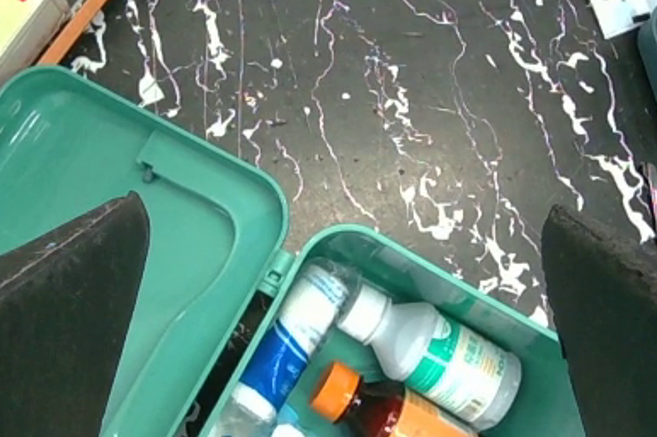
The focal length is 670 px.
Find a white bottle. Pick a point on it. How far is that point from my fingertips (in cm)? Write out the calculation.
Where the fingertips would meet: pixel (340, 217), depth ≈ 14.9 cm
White bottle: pixel (441, 357), depth ≈ 35.2 cm
Ahead = object depth - fingertip depth = 35.2 - 14.9 = 20.3 cm
Right of the fingertips ≈ 5.1 cm
Down from the fingertips ≈ 10.1 cm
Distance = sqrt(ahead^2 + right^2 + down^2) = sqrt(20.3^2 + 5.1^2 + 10.1^2) = 23.2 cm
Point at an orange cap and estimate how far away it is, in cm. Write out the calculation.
Pixel: (336, 390)
Edges: (322, 416), (346, 367)
Size in the image = sqrt((346 - 322)^2 + (416 - 367)^2) = 55 px
Real size ≈ 2.8 cm
Depth = focal length * real size / size in the image = 670 * 2.8 / 55 = 34.1 cm
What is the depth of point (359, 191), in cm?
41.5
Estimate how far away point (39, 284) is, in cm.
9.9
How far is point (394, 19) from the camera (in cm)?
44.4
